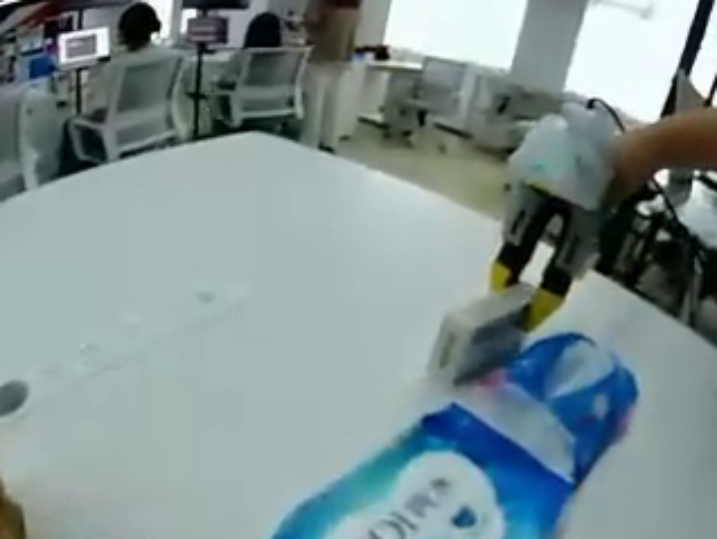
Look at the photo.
### For this image, is point <704, 434> less than 10 inches away from the camera? Reply YES or NO.
NO.

### What depth would a depth sensor at the camera report for the white round table at <210, 332>?
16.5 inches.

### Which one is less deep in the scene, point <161, 145> or point <172, 488>?
Point <172, 488>.

### Give me the depth of point <503, 438>.
10.8 inches.

### Of point <120, 501> and point <206, 350>, which sits deeper in the scene?
Point <206, 350>.

